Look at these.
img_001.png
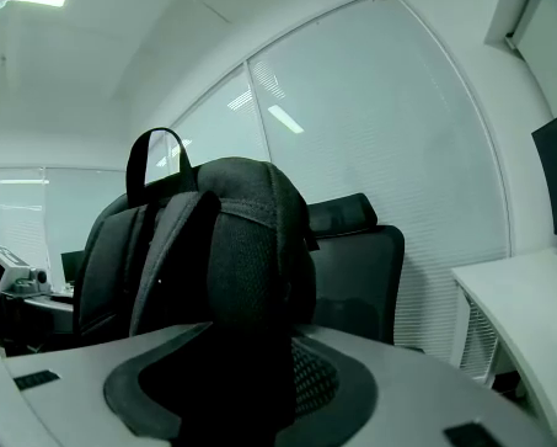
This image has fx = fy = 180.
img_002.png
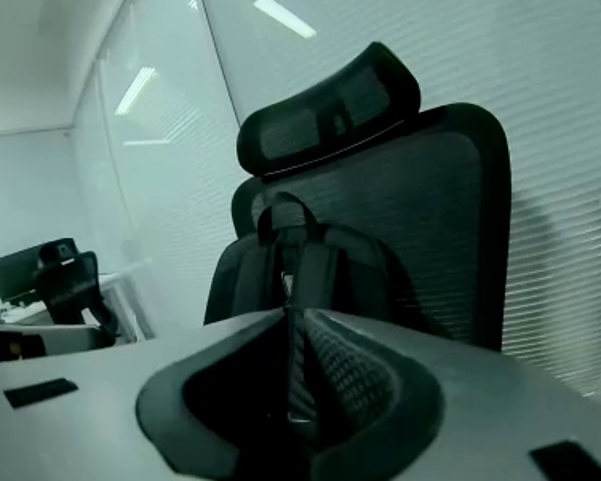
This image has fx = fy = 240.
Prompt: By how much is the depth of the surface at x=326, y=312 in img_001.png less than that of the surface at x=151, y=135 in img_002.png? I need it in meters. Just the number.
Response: 0.211

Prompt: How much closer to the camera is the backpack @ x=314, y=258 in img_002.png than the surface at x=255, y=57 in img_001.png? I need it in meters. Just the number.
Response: 0.815

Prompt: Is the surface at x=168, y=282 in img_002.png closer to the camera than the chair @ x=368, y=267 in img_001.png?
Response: nope

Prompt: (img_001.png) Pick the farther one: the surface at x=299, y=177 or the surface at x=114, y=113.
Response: surface at x=114, y=113

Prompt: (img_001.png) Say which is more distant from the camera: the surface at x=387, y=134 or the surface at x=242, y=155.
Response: surface at x=242, y=155

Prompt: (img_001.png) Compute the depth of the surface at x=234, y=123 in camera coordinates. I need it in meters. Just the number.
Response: 1.292

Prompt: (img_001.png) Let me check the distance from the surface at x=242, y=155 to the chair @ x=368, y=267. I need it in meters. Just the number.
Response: 1.050

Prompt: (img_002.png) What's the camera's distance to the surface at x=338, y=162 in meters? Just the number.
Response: 0.405

